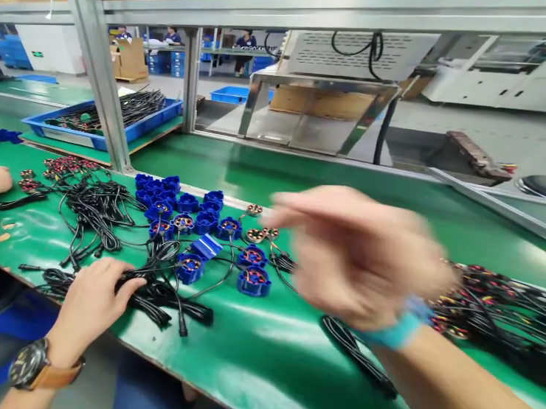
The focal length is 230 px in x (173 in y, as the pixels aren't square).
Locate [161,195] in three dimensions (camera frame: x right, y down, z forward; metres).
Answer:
(-0.253, -0.024, 0.501)

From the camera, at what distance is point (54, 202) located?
0.438 m

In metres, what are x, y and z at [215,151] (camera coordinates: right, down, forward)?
(-0.201, -0.258, 0.833)

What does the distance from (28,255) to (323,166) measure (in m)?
0.938

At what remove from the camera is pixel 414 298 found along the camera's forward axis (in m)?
0.222

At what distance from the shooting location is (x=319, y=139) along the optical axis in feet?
3.571

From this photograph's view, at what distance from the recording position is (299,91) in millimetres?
1275

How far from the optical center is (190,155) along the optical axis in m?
0.802

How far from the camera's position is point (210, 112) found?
1.385m

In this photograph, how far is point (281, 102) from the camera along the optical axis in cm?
129.1

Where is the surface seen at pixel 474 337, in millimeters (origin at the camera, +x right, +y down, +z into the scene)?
(271, 255, 528)

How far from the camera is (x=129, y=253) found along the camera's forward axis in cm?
40.9

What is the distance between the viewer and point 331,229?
0.464 ft
